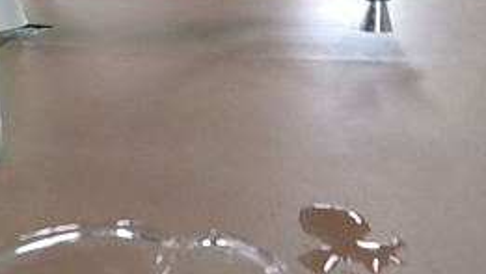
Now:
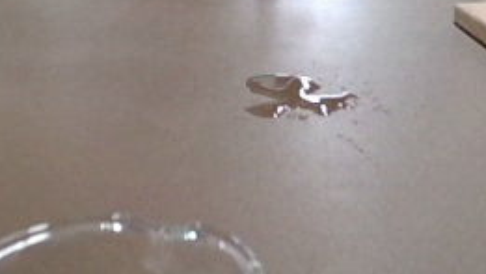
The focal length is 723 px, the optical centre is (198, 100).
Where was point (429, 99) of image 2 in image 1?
[477, 254]
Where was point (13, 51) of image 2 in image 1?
[74, 150]
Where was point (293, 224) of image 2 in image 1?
out of view
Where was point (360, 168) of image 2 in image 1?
out of view
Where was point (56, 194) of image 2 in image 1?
out of view
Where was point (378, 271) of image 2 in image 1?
out of view
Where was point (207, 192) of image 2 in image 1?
out of view
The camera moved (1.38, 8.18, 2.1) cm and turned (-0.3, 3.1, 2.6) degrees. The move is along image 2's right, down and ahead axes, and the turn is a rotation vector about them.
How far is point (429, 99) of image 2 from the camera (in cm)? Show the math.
In image 1: (477, 254)
Lens distortion: small
Without the rotation = (477, 254) rotated by (0.3, -3.1, -2.6) degrees = (439, 235)
Shift in y = 235 − 99 = 136 px
Pixels from centre = 235 − 100 = 135 px
Depth = (focal length × move down − pixels from centre × move ahead) ÷ shift = (723 × 8.18 − 135 × 2.1) ÷ 136 = (5914.14 − 283.5) ÷ 136 = 5630.64 ÷ 136 = 41.4 cm
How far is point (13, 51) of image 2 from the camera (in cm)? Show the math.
In image 1: (74, 150)
Lens distortion: small
Without the rotation = (74, 150) rotated by (0.3, -3.1, -2.6) degrees = (36, 153)
Shift in y = 153 − 51 = 102 px
Pixels from centre = 153 − 100 = 53 px
Depth = (focal length × move down − pixels from centre × move ahead) ÷ shift = (723 × 8.18 − 53 × 2.1) ÷ 102 = (5914.14 − 111.3) ÷ 102 = 5802.84 ÷ 102 = 56.9 cm
